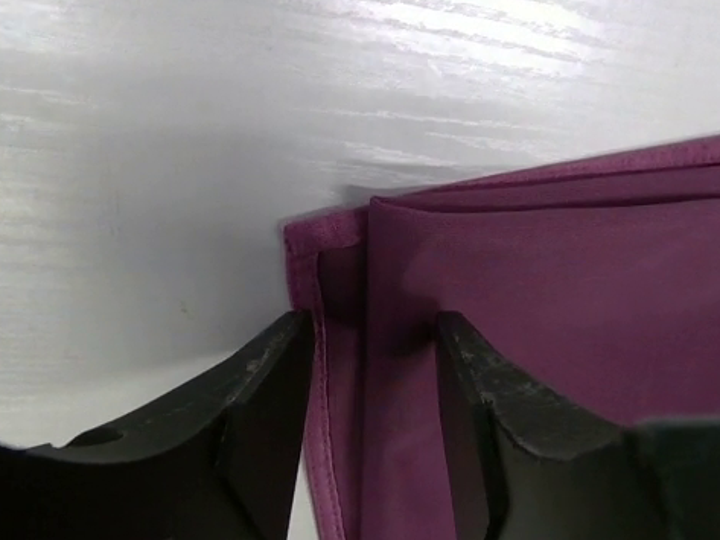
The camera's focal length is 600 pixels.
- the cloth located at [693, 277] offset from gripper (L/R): 10.0 cm right.
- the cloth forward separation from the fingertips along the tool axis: 3.0 cm.
